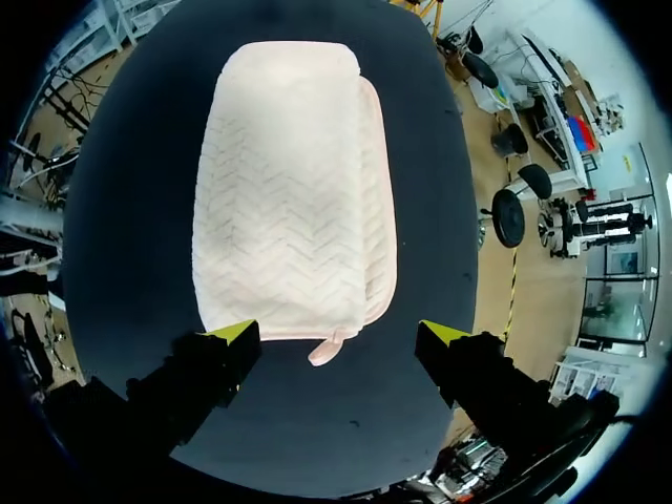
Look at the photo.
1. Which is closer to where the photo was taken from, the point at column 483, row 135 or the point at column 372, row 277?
The point at column 372, row 277
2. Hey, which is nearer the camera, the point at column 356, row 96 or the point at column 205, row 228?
The point at column 205, row 228
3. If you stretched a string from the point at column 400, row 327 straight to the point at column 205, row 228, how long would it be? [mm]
248 mm
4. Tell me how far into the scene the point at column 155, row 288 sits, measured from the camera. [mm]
189 mm
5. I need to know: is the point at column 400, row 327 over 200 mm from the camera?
Yes
